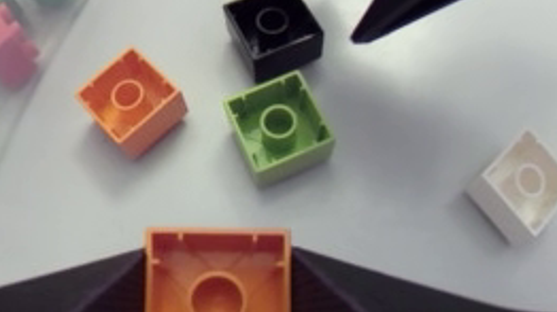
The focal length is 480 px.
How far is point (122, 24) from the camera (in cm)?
22.9
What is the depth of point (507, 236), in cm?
15.9
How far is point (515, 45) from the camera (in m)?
0.197
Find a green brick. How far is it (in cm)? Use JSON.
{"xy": [285, 136], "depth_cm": 17.2}
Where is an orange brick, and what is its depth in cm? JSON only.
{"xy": [220, 281], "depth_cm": 9.9}
